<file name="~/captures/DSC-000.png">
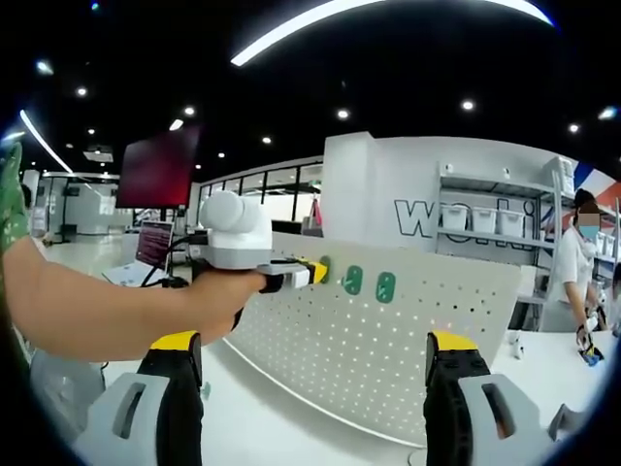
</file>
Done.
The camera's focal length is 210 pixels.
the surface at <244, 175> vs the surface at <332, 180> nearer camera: the surface at <332, 180>
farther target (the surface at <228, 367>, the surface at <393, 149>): the surface at <393, 149>
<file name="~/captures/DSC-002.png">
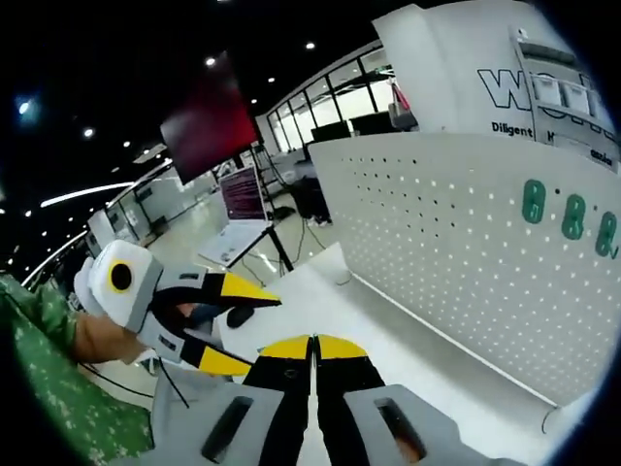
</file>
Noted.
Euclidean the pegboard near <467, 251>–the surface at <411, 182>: 0.4 ft
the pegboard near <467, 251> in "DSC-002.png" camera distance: 0.7 ft
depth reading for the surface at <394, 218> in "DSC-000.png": 8.5 ft
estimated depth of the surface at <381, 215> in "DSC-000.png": 8.8 ft
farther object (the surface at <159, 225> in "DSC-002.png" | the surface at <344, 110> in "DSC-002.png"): the surface at <159, 225> in "DSC-002.png"
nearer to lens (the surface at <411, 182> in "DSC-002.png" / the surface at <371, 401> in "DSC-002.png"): the surface at <371, 401> in "DSC-002.png"
